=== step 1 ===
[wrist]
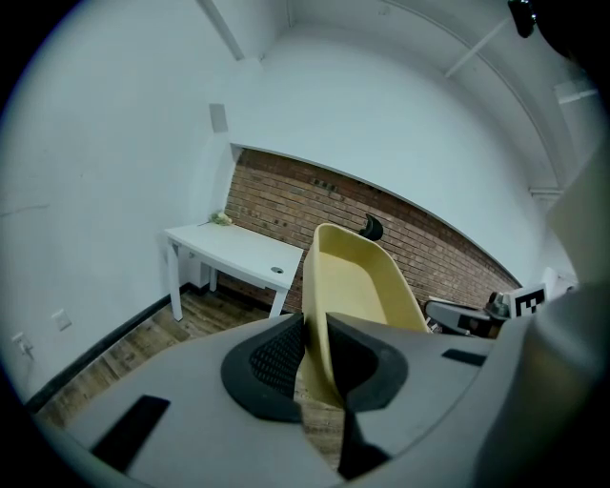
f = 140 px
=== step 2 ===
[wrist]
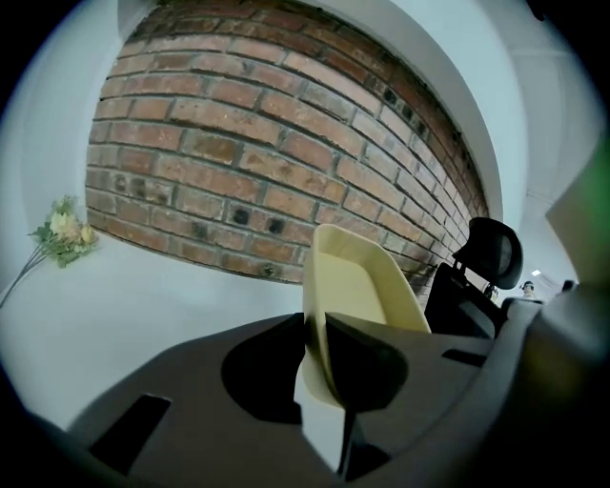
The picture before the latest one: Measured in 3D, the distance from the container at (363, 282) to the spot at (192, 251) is 833 millimeters.
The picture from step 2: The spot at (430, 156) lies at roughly 323 millimeters from the camera.
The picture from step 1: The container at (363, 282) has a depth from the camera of 171 millimeters.
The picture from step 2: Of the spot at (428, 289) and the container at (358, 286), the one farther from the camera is the spot at (428, 289).
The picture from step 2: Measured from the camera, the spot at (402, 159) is 311 millimeters away.
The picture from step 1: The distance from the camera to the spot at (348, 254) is 181 millimeters.
